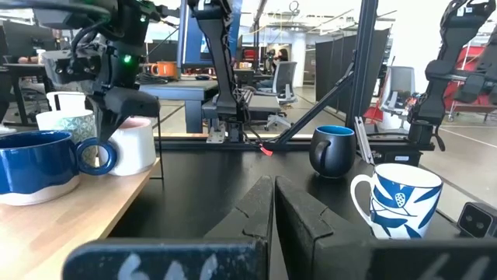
Does nudging the dark blue mug @ 34,168 toward the left edge of the picture mean closing in on the blue-and-white leaf-print mug @ 404,197 sideways?
no

If a tool sits on the right side of the dark blue mug @ 34,168 in the camera's view and pushes it sideways, will the dark blue mug @ 34,168 move away from the gripper?
yes

